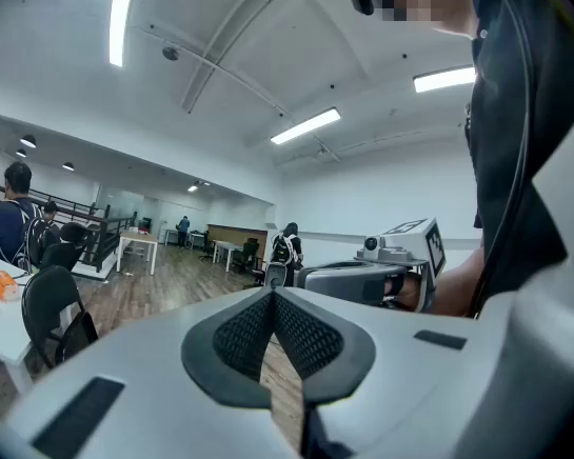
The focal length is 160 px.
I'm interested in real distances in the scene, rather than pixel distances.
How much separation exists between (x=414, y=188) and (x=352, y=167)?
4.130ft

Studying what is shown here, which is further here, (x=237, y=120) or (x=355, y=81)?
(x=237, y=120)

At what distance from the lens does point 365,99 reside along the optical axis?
1736 millimetres

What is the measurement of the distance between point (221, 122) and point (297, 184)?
2.319m

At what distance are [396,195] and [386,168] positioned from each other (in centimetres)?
53.5

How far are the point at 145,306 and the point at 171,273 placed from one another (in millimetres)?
1732

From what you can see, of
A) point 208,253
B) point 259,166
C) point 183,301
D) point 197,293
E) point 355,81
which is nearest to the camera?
point 355,81

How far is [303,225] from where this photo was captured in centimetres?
371.1

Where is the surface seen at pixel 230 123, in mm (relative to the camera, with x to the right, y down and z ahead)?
(-1179, -2234, 2770)

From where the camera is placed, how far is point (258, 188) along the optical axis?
3782 mm

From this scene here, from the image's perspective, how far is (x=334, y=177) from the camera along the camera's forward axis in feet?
10.785

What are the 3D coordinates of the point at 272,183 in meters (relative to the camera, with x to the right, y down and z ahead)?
(-0.385, -1.223, 4.084)

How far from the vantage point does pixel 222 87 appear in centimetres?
185.2

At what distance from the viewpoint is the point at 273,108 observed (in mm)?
2317

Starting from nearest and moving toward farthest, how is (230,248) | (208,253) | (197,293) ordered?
(197,293)
(230,248)
(208,253)

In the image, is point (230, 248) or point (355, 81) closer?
point (355, 81)

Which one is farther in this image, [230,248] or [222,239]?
[222,239]

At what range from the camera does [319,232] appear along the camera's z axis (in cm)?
342.6

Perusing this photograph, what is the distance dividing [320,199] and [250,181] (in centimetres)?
170.7

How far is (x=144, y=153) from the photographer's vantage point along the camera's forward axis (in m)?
1.901

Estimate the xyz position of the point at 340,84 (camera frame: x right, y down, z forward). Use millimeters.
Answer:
(824, -2021, 1678)

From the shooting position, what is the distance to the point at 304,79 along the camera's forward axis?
1.695 m

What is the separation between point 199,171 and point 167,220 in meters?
4.152
